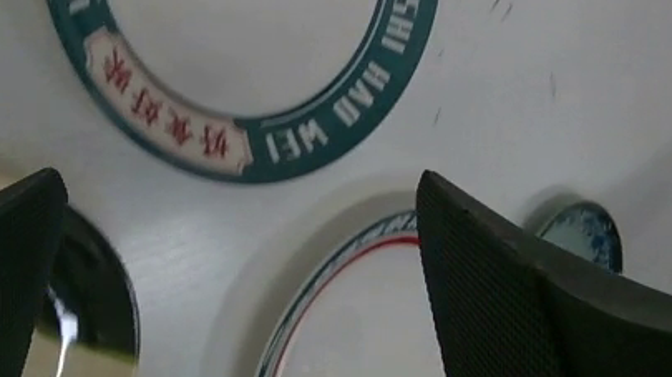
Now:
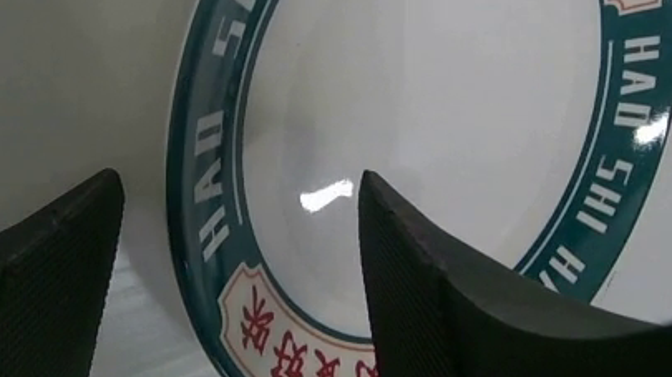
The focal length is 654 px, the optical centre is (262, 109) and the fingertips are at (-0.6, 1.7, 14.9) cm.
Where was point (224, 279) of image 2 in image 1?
[88, 31]
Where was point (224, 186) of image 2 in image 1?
out of view
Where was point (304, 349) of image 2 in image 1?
[159, 104]
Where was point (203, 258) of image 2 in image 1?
[69, 9]
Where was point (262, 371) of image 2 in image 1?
[123, 105]
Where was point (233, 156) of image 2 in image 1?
out of view
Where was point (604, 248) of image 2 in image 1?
[404, 64]
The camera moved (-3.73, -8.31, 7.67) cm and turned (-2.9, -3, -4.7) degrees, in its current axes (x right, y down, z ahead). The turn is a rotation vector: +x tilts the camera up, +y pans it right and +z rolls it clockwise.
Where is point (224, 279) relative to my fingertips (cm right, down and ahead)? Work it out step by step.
Match in image 1: (88, 31)
Lens distortion: small
Corrected for the turn = (88, 31) rotated by (2.9, 3, 4.7) degrees = (131, -14)
Parallax in y = -14 - 279 = -293 px
Pixels from centre = -14 - 109 = -123 px
Depth = (focal length × move down - pixels from centre × move ahead) / parallax = (654 × (-8.31) - (-123) × 7.67) / (-293) = (-5434.74 - (-943.41)) / (-293) = -4491.33 / (-293) = 15.3 cm
Right of the camera = (x - centre x) × depth / focal length = (224 - 262) × 15.3 / 654 = -0.9 cm
Down from the camera = (y - centre y) × depth / focal length = (279 - 109) × 15.3 / 654 = 4.0 cm
From the fingertips = (right, down, depth) - fingertips = (-0.9, 4.0, 15.3) - (-0.6, 1.7, 14.9) = (-0.3, 2.3, 0.4) cm
Would the fingertips close on that exact spot? maybe
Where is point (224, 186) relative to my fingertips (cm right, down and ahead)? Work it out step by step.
Match in image 1: out of view, so can't triangulate
Depth ≈ 15.3 cm
Right of the camera = (x - centre x) × depth / focal length = (224 - 262) × 15.3 / 654 = -0.9 cm
Down from the camera = (y - centre y) × depth / focal length = (186 - 109) × 15.3 / 654 = 1.8 cm
From the fingertips = (right, down, depth) - fingertips = (-0.9, 1.8, 15.3) - (-0.6, 1.7, 14.9) = (-0.3, 0.1, 0.4) cm
Would the fingertips close on that exact spot? yes
